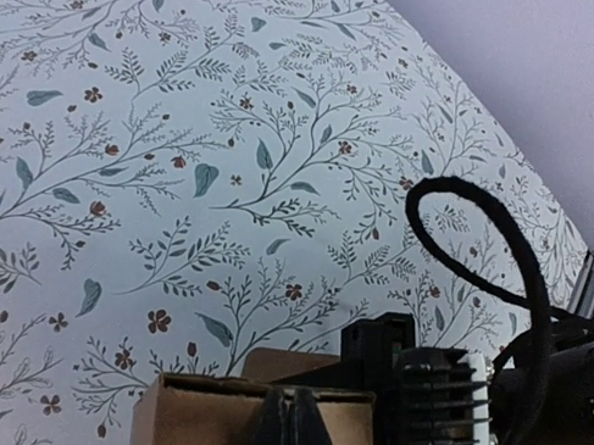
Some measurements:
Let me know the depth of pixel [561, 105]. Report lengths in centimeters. 53.1 cm
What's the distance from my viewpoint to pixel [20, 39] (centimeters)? 30.6 cm
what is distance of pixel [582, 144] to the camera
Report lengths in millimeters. 533 mm
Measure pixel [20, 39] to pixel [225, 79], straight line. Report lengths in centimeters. 21.0 cm
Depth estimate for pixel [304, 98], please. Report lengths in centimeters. 41.5 cm
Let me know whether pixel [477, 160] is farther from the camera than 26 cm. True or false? true
